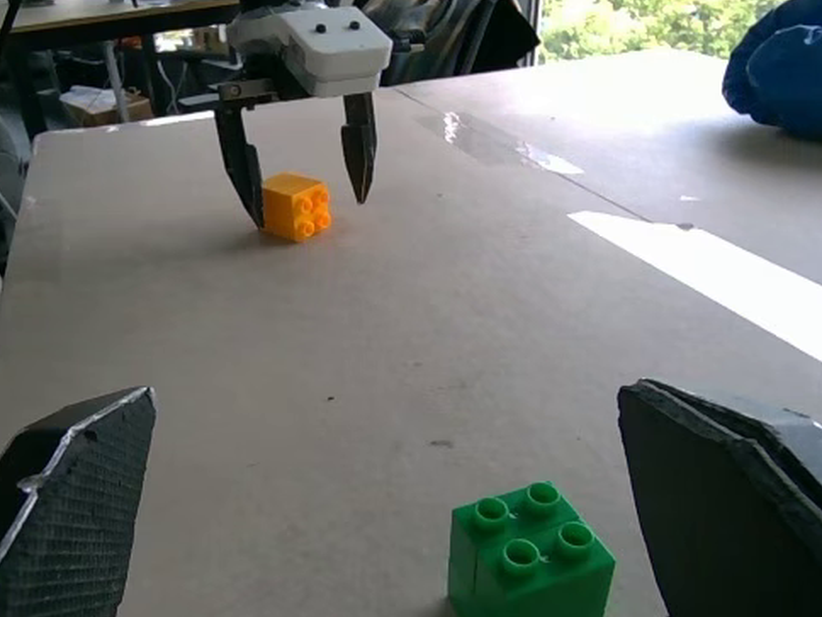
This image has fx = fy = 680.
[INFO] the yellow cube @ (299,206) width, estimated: 42 mm
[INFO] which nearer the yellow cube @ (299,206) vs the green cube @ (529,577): the green cube
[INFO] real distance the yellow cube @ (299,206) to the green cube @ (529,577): 289 mm
